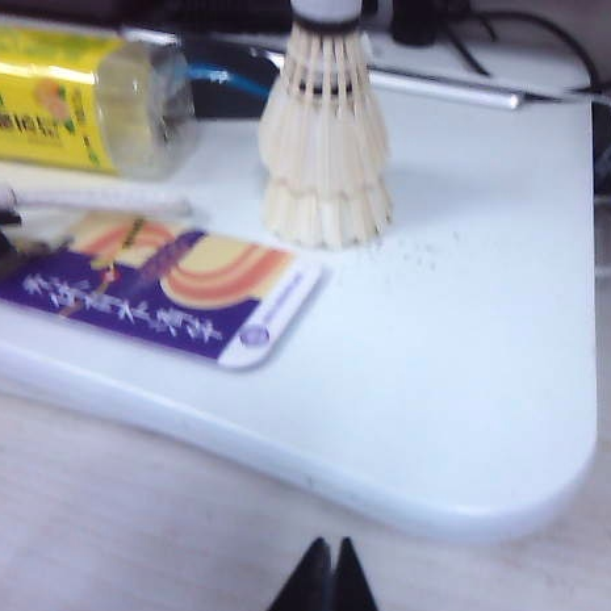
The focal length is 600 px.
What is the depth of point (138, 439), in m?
0.249
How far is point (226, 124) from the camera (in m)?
0.357
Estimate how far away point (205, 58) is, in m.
0.343
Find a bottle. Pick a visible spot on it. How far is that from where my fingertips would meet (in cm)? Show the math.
Where the fingertips would meet: pixel (336, 546), depth: about 9.6 cm
Bottle: pixel (65, 99), depth: about 26.9 cm
Ahead = object depth - fingertip depth = 26.9 - 9.6 = 17.3 cm
Right of the fingertips: about -13.8 cm
Down from the fingertips: about -13.3 cm
Total distance = sqrt(ahead^2 + right^2 + down^2) = sqrt(17.3^2 + (-13.8)^2 + (-13.3)^2) = 25.8 cm
